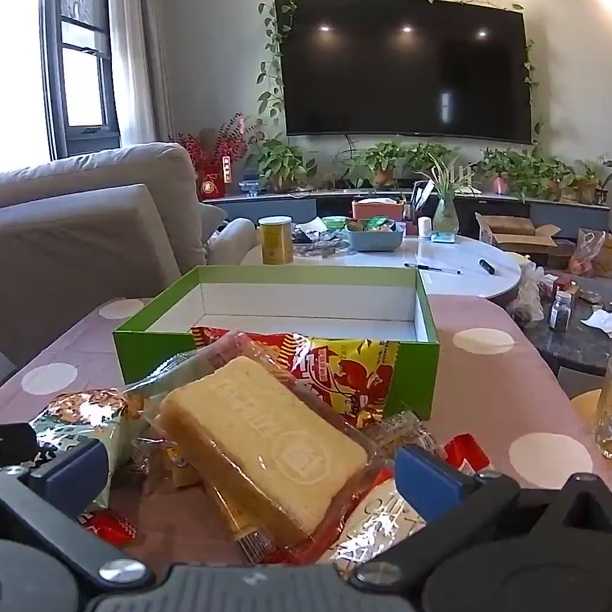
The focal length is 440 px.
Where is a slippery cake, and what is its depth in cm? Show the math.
Pixel: (287, 463)
Opposite edges: (185, 385), (329, 503)
Span in pixels = sqrt((329 - 185)^2 + (503 - 385)^2) = 186 px
Real span: about 9.8 cm
Depth = focal length * real span / span in pixels = 440 * 9.8 / 186 = 23.2 cm
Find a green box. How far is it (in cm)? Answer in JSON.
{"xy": [313, 301], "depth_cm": 50.4}
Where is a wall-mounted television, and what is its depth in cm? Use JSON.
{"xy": [366, 64], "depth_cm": 208.1}
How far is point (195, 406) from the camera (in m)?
0.226
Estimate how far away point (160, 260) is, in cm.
70.1
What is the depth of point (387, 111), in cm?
219.5
